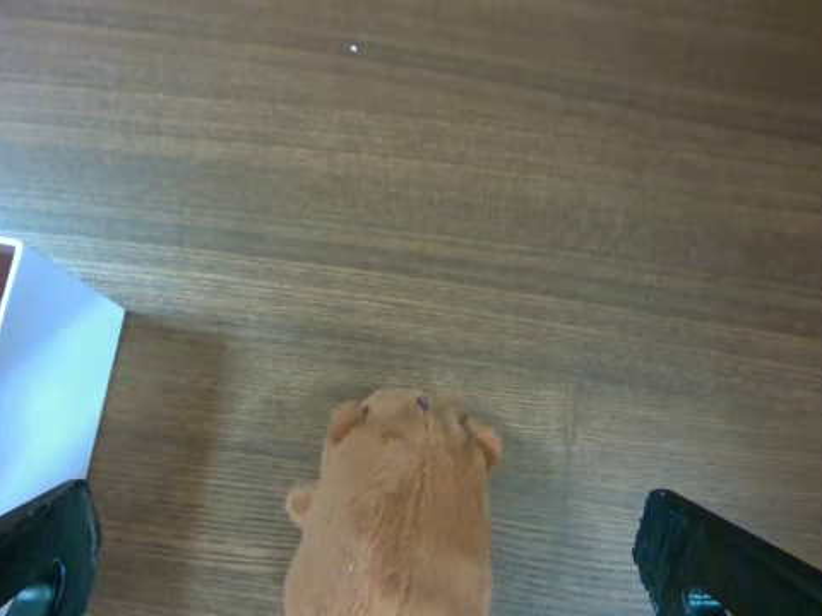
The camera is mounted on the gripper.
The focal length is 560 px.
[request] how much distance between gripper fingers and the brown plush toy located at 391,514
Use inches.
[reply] Around 3.8in.
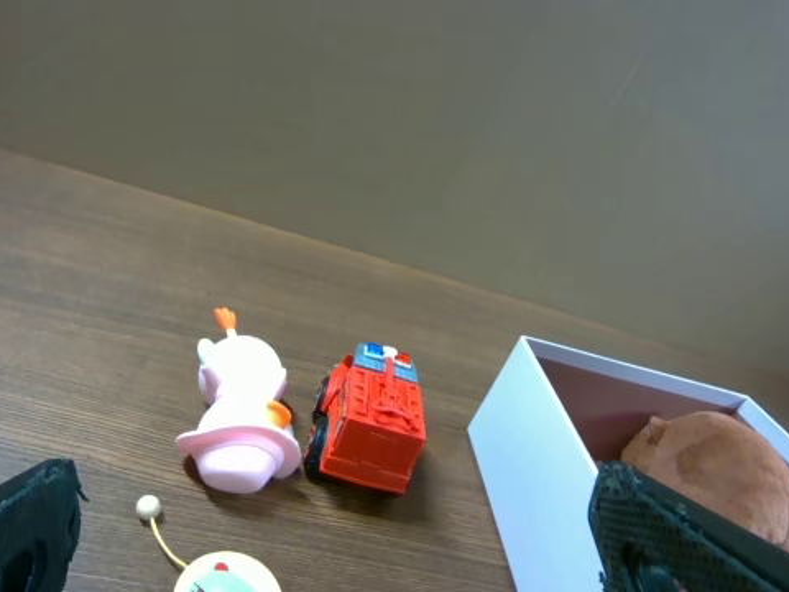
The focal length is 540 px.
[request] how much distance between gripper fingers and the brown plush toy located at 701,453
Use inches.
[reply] Around 13.9in.
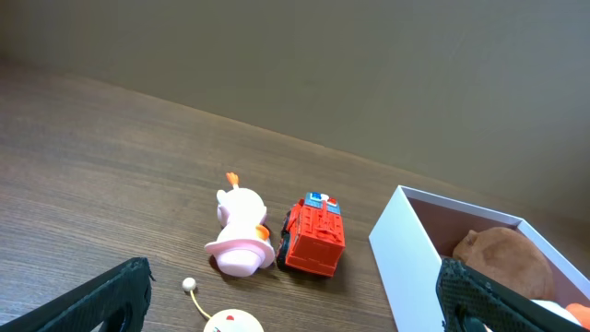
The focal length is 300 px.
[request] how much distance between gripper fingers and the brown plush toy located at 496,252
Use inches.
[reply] Around 13.9in.
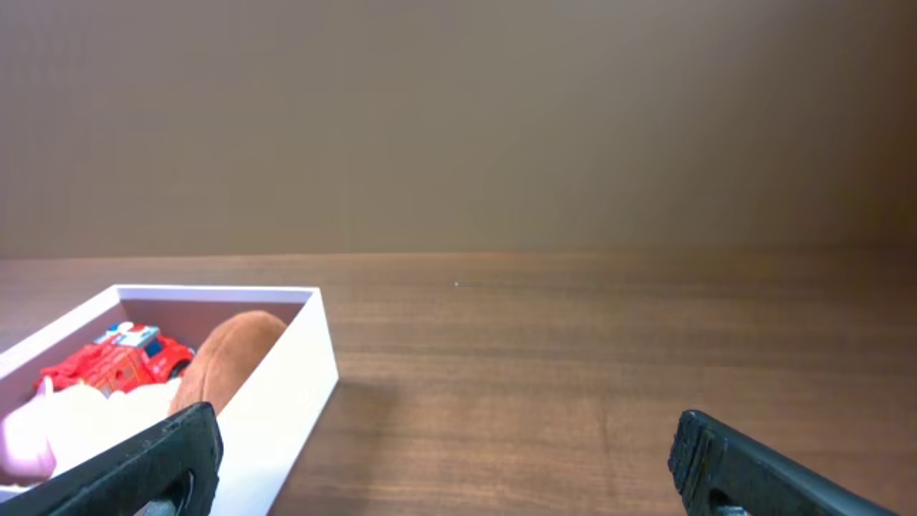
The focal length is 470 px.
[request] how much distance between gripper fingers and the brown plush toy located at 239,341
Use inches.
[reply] Around 10.4in.
